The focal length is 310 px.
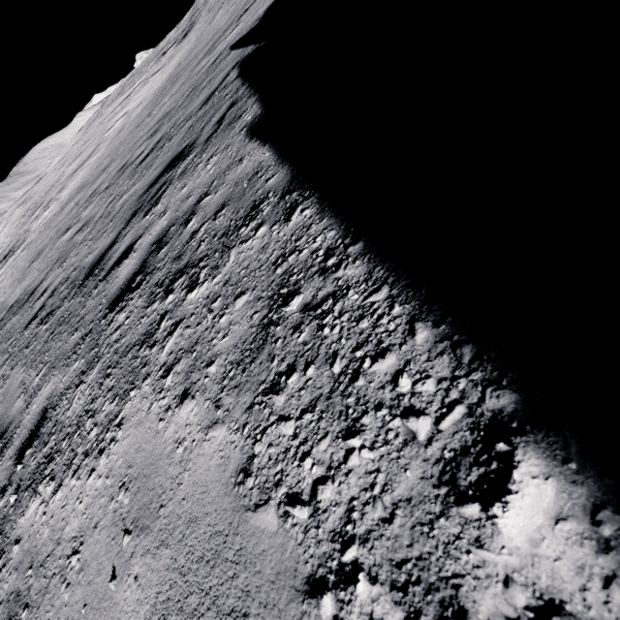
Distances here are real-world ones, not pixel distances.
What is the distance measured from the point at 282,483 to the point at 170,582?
1.60ft

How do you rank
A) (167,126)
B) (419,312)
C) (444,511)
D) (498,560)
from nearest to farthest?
(498,560)
(444,511)
(419,312)
(167,126)

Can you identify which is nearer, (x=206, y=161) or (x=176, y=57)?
(x=206, y=161)

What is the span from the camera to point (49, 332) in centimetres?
402

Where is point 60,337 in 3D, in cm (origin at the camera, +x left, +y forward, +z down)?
(280, 348, 31)

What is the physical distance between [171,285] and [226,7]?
62.0 feet

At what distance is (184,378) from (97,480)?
0.66 meters

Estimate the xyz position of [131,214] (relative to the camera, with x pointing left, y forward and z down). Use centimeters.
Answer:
(270, 469, -144)

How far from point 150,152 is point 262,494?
8.17m

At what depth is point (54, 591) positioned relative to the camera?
1272 millimetres

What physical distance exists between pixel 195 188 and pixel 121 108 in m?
24.2

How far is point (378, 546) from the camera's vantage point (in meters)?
0.63

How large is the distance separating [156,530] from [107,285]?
9.97 ft

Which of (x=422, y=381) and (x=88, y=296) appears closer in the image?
(x=422, y=381)

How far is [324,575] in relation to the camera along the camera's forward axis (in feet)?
2.19

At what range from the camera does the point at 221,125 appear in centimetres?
387

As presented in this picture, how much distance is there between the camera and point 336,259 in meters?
1.17

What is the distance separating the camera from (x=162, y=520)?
1062 millimetres

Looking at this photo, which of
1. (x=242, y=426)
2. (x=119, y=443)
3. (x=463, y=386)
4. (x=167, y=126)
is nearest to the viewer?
(x=463, y=386)

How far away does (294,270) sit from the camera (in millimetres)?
1304

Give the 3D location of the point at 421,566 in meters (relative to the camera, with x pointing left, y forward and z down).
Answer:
(-0.21, 0.57, 0.47)

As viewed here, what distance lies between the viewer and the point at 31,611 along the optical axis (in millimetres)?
1312

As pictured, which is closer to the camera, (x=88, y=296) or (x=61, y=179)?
(x=88, y=296)
